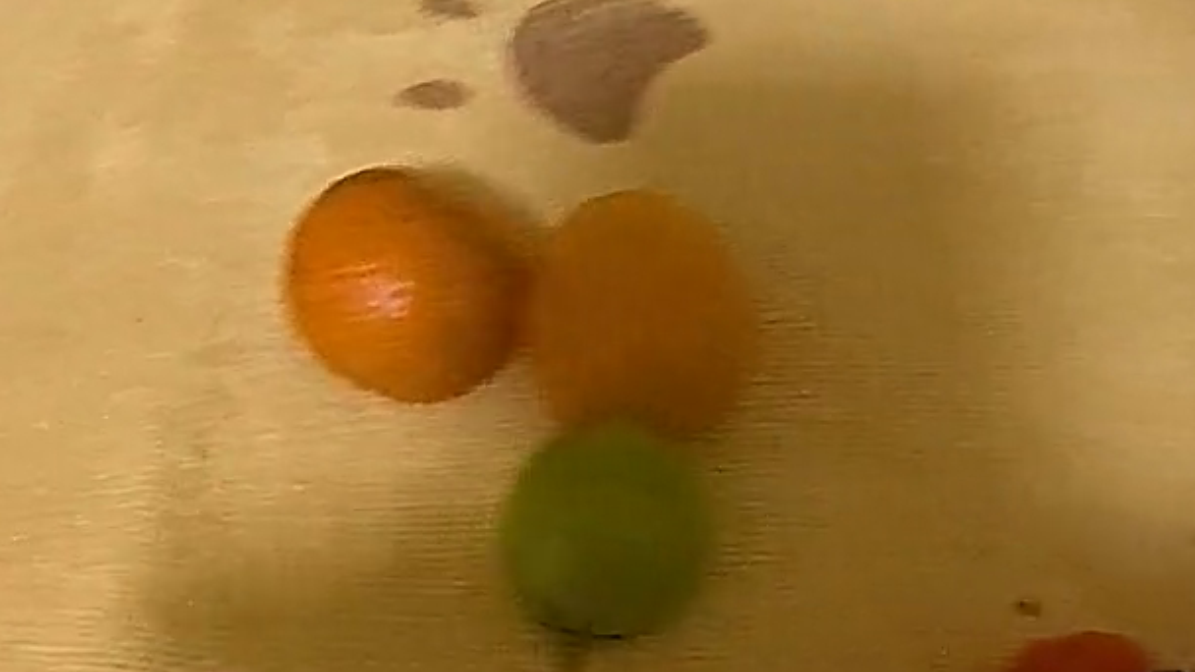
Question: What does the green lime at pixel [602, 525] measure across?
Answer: 1.1 inches or so.

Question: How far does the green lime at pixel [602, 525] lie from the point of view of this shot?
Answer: Somewhere near 6.3 inches.

